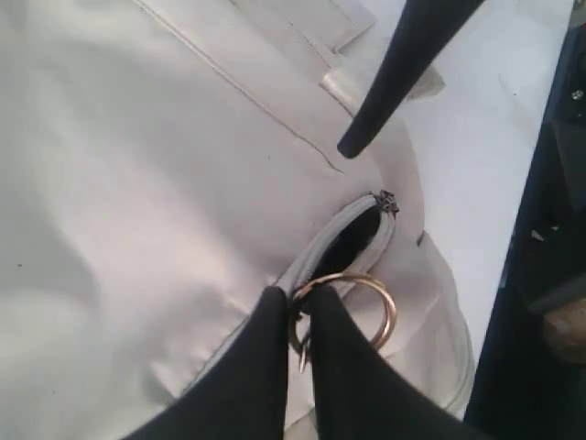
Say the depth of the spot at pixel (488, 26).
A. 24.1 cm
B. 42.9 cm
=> B
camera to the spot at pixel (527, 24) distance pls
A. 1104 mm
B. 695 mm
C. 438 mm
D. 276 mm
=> C
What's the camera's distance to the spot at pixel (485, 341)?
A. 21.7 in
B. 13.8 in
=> B
